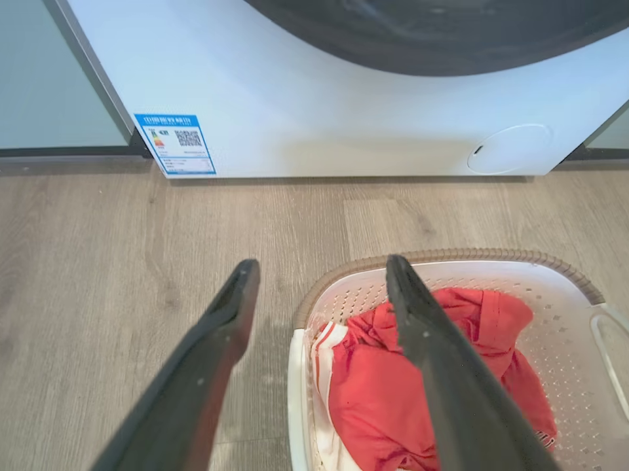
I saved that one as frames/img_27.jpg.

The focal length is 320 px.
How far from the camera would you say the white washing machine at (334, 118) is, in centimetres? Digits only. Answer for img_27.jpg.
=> 36.6
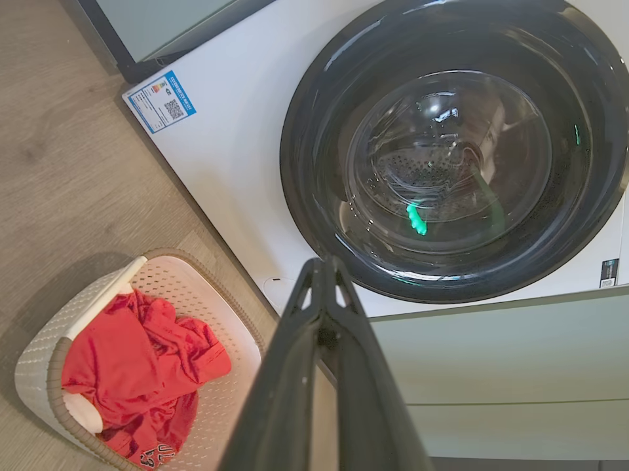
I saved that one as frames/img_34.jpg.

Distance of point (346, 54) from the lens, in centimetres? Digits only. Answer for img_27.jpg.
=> 25.8
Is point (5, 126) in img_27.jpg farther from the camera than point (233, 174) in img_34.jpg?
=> nope
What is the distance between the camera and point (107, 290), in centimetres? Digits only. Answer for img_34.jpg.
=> 33.5
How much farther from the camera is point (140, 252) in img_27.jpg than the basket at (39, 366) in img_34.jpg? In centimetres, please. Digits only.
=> 14.2
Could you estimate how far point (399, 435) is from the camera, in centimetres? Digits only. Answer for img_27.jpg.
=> 30.3
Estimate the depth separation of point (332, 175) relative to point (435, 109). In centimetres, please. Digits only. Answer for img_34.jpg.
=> 7.6
